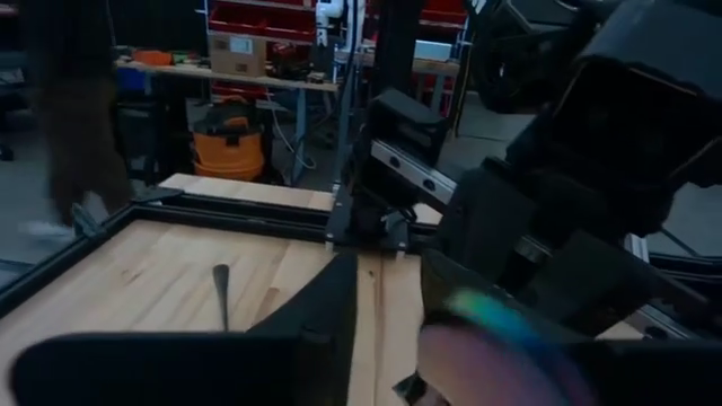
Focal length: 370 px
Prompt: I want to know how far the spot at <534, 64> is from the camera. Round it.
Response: The camera is 20 cm from the spot at <534, 64>.

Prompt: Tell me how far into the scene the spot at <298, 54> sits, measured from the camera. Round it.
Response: Estimated at 270 cm.

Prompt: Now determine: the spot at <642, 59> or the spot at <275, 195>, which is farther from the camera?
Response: Looks like the spot at <275, 195>.

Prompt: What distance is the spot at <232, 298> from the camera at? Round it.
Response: Its depth is about 43 cm.

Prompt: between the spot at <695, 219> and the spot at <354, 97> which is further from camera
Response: Looks like the spot at <695, 219>.

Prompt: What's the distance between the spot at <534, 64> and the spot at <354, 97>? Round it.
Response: Close to 239 cm.

